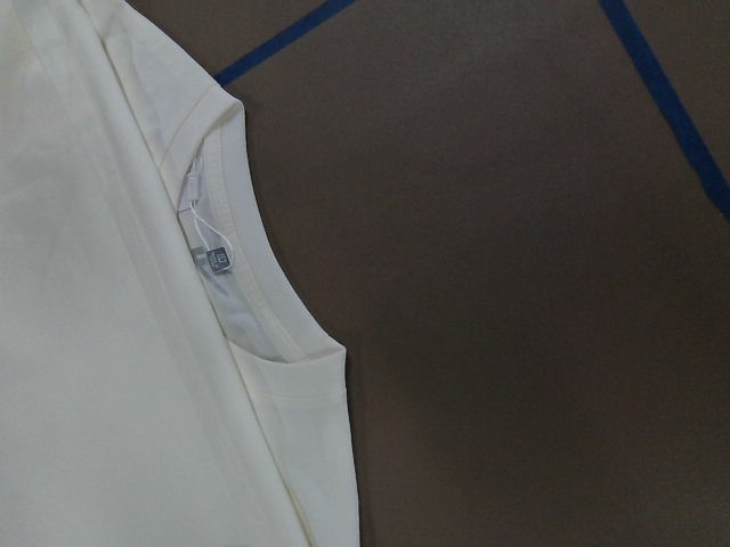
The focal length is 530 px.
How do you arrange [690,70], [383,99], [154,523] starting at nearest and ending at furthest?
[690,70], [383,99], [154,523]

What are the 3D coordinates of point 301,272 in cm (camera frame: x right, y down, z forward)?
(-3.8, 0.1, 30.7)

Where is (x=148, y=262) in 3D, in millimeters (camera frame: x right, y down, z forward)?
(-138, -6, 335)

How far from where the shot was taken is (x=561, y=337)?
26.4 centimetres

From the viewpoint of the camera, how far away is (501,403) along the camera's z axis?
0.890ft

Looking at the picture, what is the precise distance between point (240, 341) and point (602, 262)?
0.670ft

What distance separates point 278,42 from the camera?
0.317 metres

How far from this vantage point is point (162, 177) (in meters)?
0.335

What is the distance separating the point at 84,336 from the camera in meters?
0.348

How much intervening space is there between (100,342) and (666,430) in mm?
331

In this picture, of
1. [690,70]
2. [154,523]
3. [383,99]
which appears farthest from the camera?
[154,523]

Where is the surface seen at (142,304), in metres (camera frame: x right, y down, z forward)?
(-0.142, 0.021, 0.335)

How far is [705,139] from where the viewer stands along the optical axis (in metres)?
0.249

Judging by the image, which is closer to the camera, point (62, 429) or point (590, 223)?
point (590, 223)

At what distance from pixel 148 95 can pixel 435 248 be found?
21.2cm

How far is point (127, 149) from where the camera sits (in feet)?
1.122

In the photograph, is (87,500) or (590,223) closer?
(590,223)

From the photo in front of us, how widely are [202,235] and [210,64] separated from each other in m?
0.108

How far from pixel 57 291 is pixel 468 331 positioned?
0.899 feet

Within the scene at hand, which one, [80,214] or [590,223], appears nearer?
[590,223]

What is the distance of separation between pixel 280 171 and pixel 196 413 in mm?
155

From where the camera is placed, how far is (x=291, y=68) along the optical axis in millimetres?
315

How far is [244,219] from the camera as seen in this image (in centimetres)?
31.8
